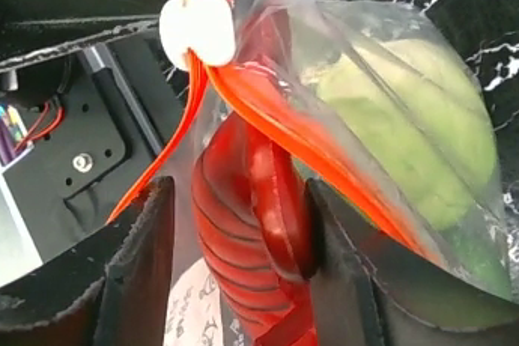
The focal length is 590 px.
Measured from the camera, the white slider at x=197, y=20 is 5 inches away.
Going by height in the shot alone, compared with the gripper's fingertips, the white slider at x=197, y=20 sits higher.
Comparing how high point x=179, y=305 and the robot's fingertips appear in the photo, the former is lower.
